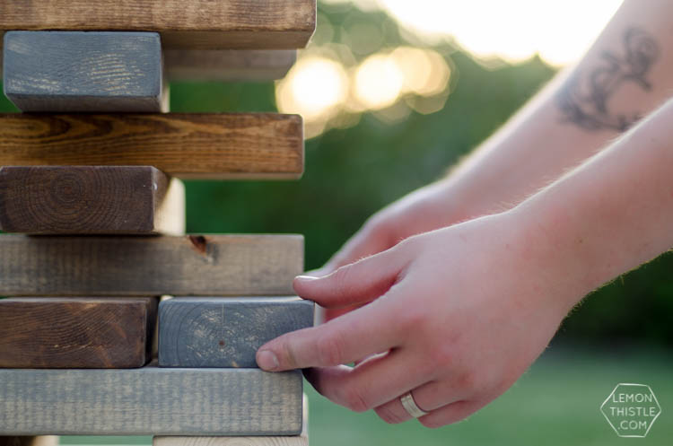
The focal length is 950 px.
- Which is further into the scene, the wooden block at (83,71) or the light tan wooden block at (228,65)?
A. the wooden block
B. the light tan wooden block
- B. the light tan wooden block
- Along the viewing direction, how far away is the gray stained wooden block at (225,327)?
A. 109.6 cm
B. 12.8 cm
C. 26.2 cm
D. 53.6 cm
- D. 53.6 cm
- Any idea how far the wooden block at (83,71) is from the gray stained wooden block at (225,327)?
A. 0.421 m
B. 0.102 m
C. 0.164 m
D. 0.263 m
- C. 0.164 m
